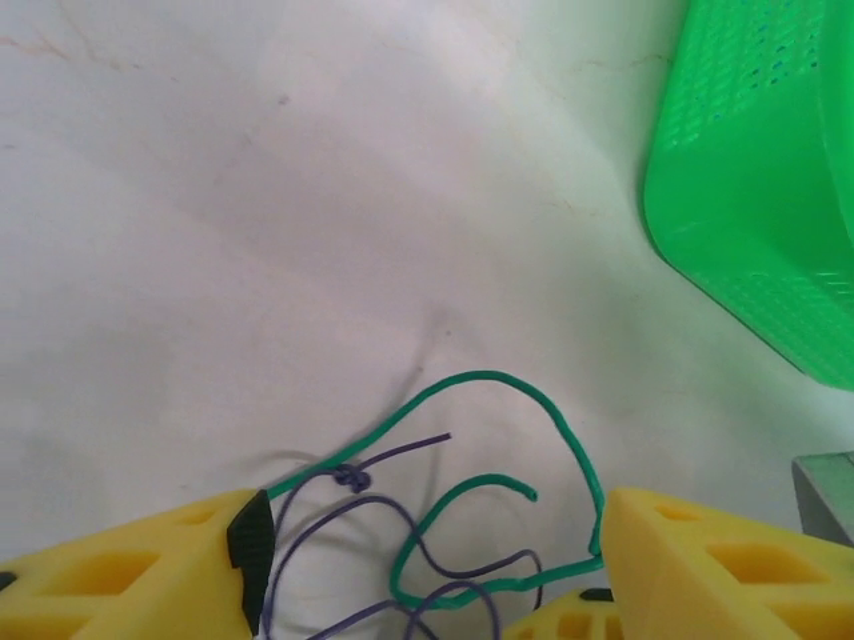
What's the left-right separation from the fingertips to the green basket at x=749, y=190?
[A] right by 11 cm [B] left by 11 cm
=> [A] right by 11 cm
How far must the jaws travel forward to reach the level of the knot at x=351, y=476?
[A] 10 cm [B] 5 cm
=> [B] 5 cm
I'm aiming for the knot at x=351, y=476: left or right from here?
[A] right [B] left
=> [B] left
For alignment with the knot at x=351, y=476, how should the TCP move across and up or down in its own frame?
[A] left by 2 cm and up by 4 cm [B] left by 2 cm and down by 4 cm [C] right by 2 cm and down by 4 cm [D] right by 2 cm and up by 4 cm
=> [B] left by 2 cm and down by 4 cm
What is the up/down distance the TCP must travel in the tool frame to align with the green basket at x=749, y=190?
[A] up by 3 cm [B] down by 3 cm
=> [A] up by 3 cm
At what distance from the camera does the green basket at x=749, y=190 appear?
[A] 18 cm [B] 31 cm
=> [A] 18 cm
